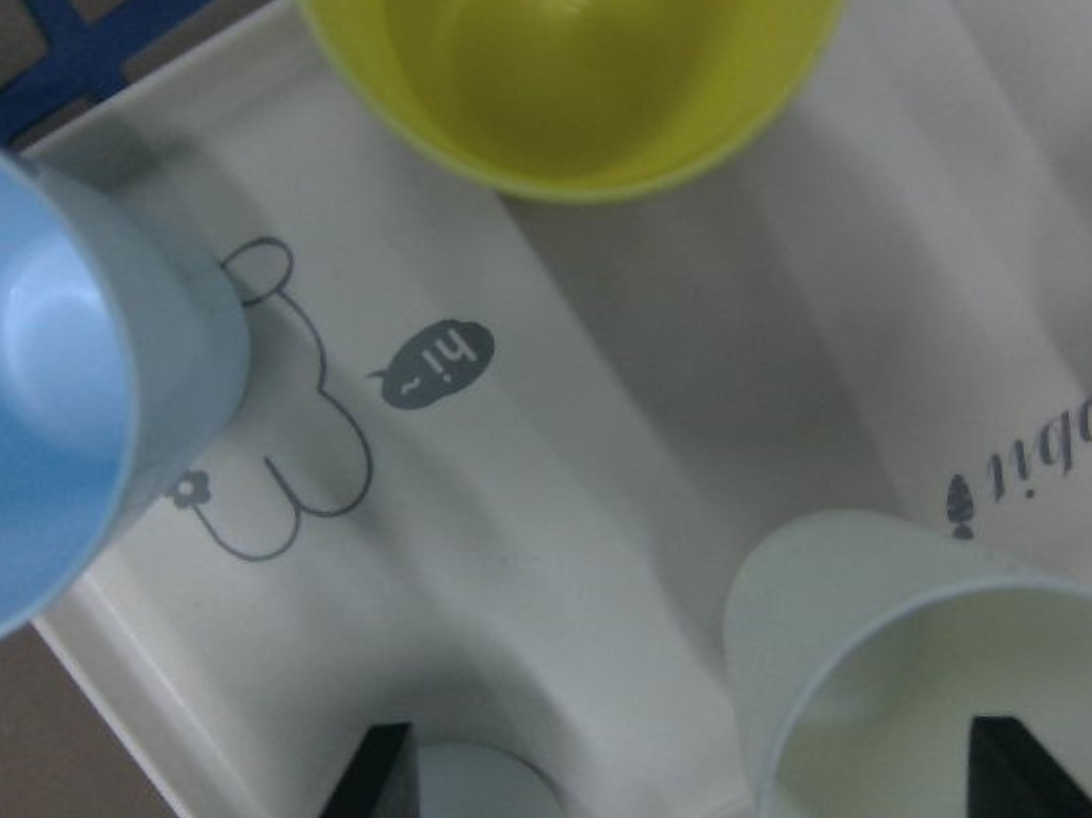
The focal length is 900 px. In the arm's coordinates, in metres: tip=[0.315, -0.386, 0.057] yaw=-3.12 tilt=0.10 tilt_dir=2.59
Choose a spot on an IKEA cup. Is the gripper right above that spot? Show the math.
IKEA cup: pixel (905, 727)
Going straight down, the gripper lands at: (646, 611)
Error right in the picture ≈ 0.061 m
Error up in the picture ≈ -0.028 m
Picture right, in the arm's axes = (cos(yaw), sin(yaw)) = (cos(-3.12), sin(-3.12)) = (-1.000, -0.022)
Picture up, in the arm's axes = (-sin(yaw), cos(yaw)) = (0.022, -1.000)
Move = error right × picture right + error up × picture up = 0.061 × (-1.000, -0.022) + (-0.028) × (0.022, -1.000) = (-0.062, 0.027) m
Goal = tip + move = (0.315, -0.386) + (-0.062, 0.027) = (0.253, -0.359) m
Distance to move = √((-0.062)² + 0.027²) = 0.068 m
Lined up (within 0.02 m)? 0.068 ≥ 0.02, so no
